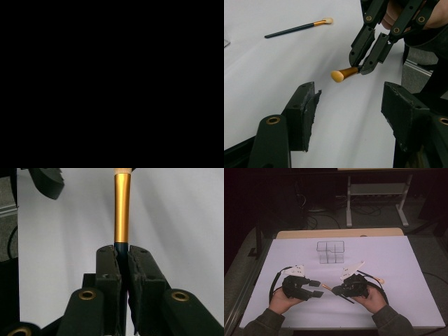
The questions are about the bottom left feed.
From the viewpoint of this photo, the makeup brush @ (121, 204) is 88 mm away.
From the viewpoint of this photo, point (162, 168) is 298 mm away.
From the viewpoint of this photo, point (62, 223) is 260 mm away.
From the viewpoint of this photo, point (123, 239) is 91 mm away.
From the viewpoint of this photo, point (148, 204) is 265 mm away.
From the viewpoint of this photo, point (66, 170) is 311 mm away.
